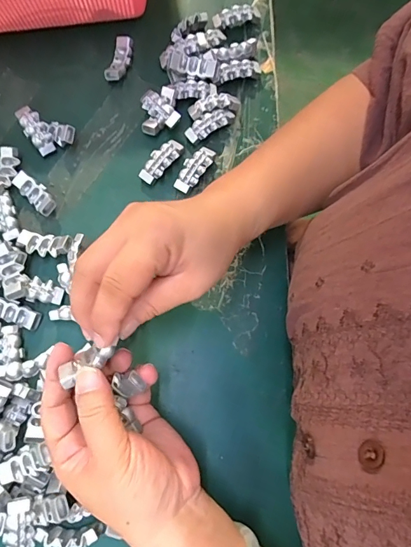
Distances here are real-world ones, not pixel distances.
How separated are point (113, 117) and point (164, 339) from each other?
8.75 inches

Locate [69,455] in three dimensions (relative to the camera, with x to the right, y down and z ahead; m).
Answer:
(-0.082, 0.109, 0.229)

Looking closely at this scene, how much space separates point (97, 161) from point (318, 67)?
113.9cm

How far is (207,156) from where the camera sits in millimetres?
356

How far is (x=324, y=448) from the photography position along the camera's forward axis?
0.684 feet

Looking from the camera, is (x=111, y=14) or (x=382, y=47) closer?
(x=382, y=47)

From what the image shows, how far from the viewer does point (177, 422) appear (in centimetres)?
30.4

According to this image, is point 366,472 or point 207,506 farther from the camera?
point 207,506

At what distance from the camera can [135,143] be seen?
368mm

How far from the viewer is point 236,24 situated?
1.318ft

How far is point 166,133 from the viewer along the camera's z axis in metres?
0.367

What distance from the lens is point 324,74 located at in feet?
4.111

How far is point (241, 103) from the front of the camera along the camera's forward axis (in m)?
0.381

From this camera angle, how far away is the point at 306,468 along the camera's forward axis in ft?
0.724

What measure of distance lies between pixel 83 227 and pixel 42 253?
42mm

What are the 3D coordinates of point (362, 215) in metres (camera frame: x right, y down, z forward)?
(0.089, -0.033, 0.231)

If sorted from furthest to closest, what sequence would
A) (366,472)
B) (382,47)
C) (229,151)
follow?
(229,151) → (382,47) → (366,472)

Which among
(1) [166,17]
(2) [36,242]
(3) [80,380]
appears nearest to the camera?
(3) [80,380]

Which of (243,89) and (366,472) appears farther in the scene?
(243,89)

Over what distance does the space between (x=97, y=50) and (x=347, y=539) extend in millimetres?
444

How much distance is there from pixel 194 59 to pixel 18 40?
0.618ft

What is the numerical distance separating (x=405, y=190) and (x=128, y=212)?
0.149 metres

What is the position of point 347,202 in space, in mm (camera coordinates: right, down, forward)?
(91, -46, 261)
